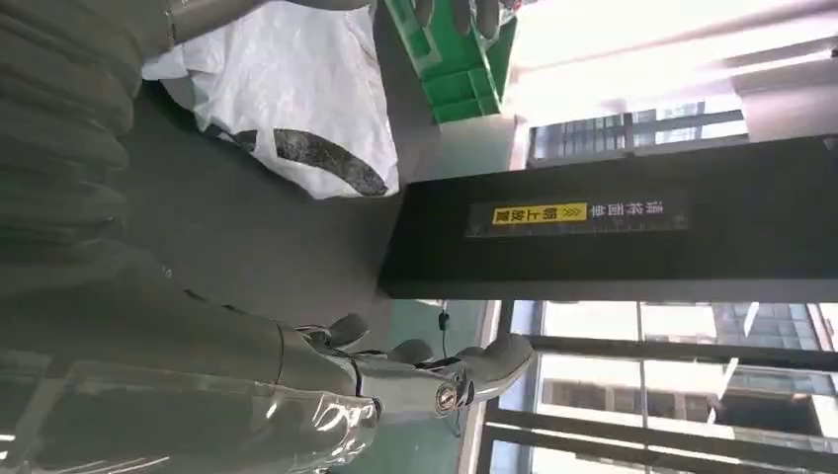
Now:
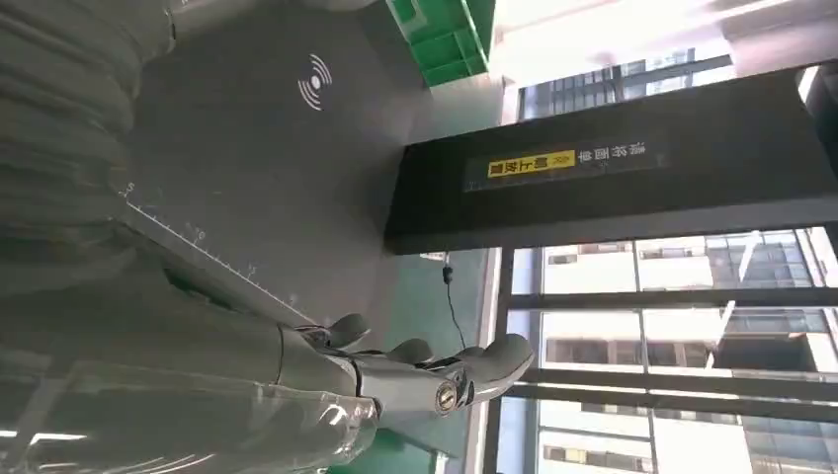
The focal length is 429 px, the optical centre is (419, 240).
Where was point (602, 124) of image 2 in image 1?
[617, 178]
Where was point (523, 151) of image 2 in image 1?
[532, 200]
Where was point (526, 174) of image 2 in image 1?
[533, 224]
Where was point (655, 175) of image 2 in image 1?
[673, 237]
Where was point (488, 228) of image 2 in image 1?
[490, 279]
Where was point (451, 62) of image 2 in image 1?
[463, 100]
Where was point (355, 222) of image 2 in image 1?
[347, 262]
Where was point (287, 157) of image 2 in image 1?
[277, 191]
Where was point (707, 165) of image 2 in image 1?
[730, 232]
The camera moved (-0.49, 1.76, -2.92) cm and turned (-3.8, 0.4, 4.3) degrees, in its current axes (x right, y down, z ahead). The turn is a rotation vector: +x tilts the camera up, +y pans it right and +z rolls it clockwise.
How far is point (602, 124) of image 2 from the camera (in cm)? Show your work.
Same point in image 1: (617, 178)
Lens distortion: small
With the camera's turn undone = (617, 178) rotated by (3.8, -0.4, -4.3) degrees = (610, 134)
Shift in y = 134 - 124 = 10 px
Pixels from centre = 134 - 240 = -106 px
Depth = (focal length × move down - pixels from centre × move ahead) / shift = (429 × 1.76 - (-106) × (-2.92)) / 10 = (755.04 - 309.52) / 10 = 445.52 / 10 = 44.6 cm
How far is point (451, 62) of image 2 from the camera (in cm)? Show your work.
Same point in image 1: (463, 100)
Lens distortion: small
With the camera's turn undone = (463, 100) rotated by (3.8, -0.4, -4.3) degrees = (449, 65)
Shift in y = 65 - 62 = 3 px, too small to triangulate
Estimated depth ≈ 62.4 cm
